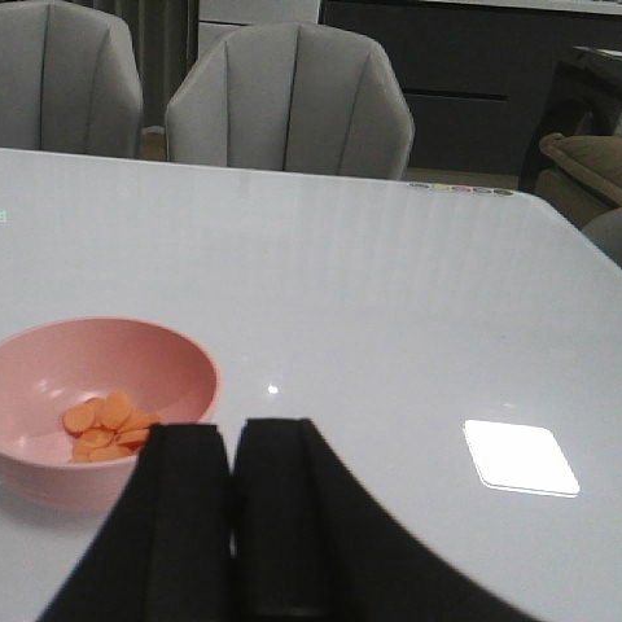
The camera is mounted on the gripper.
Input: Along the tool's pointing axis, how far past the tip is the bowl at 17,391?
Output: about 8.9 inches
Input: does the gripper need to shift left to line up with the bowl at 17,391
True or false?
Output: true
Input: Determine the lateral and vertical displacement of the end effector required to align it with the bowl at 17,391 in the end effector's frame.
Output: 4.7 inches left, 4.3 inches down
